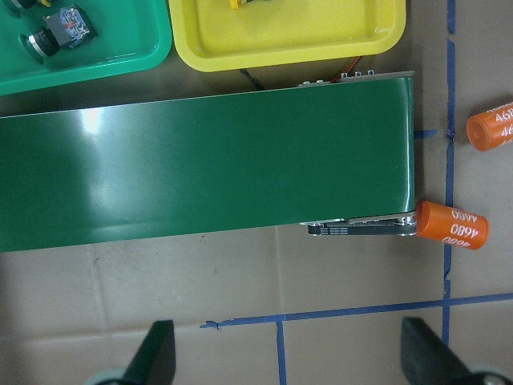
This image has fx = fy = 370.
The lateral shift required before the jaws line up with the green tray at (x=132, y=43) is 16.4 cm to the left.
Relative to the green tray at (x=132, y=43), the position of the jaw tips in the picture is lower.
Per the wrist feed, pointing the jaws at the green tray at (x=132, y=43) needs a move up.
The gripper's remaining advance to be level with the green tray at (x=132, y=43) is 30.5 cm.
